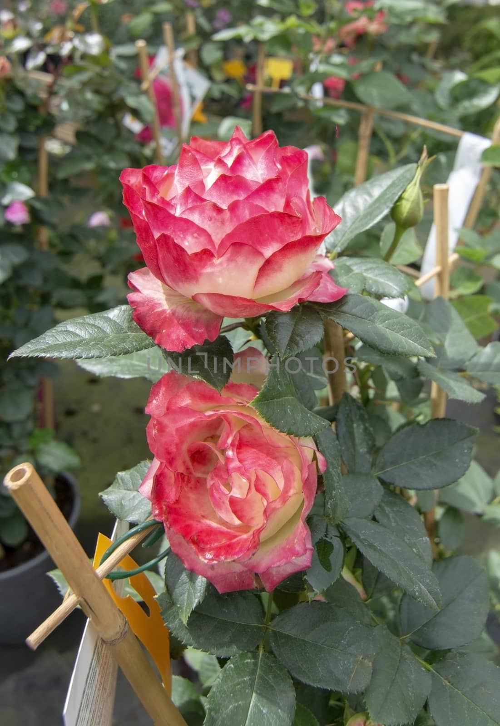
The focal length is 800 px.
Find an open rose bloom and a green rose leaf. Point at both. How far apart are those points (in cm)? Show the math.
Open rose bloom: pixel (230, 485), depth ≈ 32.2 cm
Green rose leaf: pixel (90, 337), depth ≈ 32.6 cm
Gap in the image plane ≈ 8.2 cm
Depth gap = 32.6 - 32.2 = 0.4 cm
Distance = √(gap in the image plane² + depth gap²) = √(8.2² + 0.4²) = 8.2 cm
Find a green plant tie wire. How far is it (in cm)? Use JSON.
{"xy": [138, 569], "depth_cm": 35.7}
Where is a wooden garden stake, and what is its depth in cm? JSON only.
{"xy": [439, 291], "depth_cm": 52.2}
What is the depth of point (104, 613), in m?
0.329
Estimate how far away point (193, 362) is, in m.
0.327
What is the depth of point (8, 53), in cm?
77.4
